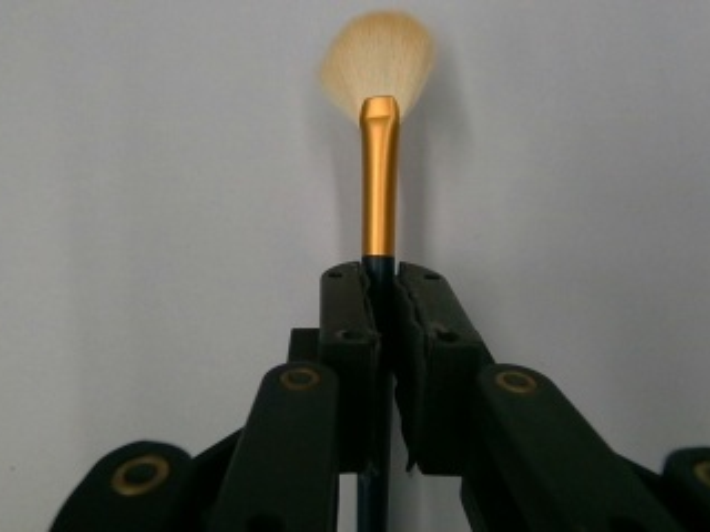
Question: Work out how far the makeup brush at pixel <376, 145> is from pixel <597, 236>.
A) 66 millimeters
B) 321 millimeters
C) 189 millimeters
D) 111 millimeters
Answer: A

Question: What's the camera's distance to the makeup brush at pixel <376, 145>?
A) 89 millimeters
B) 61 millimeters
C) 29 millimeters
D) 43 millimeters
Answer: A

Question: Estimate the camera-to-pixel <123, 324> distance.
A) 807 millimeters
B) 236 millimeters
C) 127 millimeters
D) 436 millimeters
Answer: C

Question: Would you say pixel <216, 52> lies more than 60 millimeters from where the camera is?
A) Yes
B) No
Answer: A

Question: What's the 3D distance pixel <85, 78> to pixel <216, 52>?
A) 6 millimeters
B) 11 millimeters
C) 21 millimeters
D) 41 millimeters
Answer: D

